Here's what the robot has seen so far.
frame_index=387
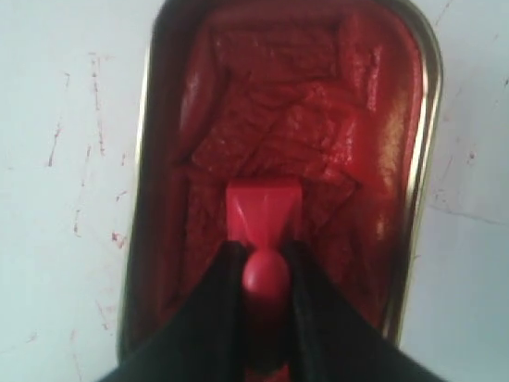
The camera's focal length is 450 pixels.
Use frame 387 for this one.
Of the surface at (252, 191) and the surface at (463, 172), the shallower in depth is the surface at (252, 191).
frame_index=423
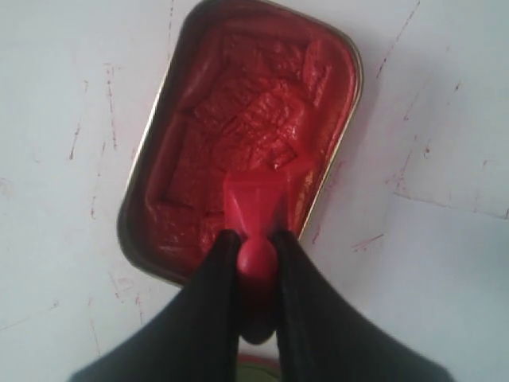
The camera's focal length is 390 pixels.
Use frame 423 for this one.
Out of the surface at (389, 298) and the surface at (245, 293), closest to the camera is the surface at (245, 293).
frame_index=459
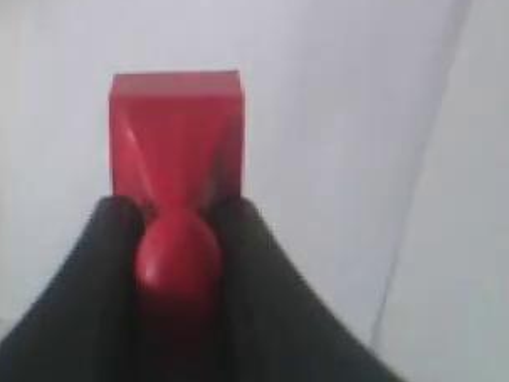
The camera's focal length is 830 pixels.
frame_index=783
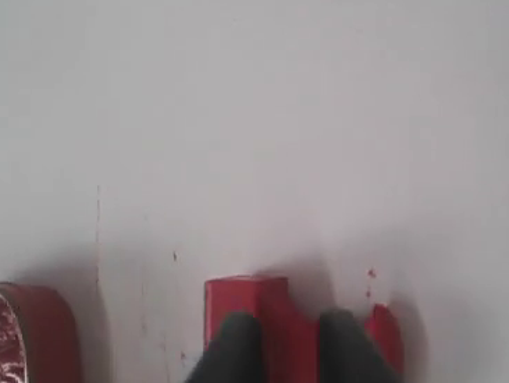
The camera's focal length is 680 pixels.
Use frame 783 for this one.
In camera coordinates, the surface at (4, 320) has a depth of 24.8 cm.
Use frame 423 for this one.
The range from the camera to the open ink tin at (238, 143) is 18.3 cm.
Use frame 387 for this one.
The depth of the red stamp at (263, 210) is 11.3 cm.
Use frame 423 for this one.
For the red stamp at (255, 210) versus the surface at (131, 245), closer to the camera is the red stamp at (255, 210).
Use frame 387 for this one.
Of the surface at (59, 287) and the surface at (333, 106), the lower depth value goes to the surface at (333, 106).
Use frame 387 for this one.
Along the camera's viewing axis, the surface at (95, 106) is 18.7 cm out.
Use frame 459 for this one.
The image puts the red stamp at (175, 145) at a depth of 11.4 cm.
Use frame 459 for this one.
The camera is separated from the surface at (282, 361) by 8.2 cm.
